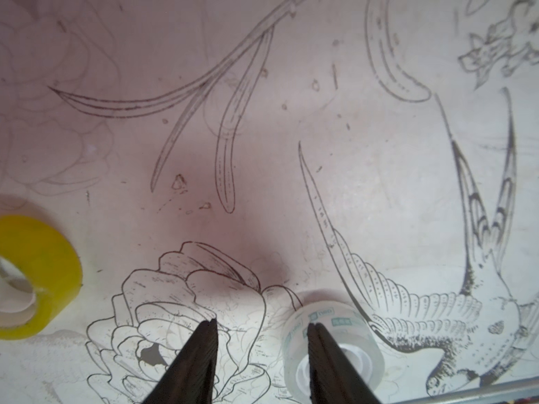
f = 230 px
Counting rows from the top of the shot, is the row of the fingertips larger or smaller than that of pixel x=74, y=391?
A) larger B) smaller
B

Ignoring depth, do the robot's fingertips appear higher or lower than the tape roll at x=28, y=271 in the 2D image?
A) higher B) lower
B

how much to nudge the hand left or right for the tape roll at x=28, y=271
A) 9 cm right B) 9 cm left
B

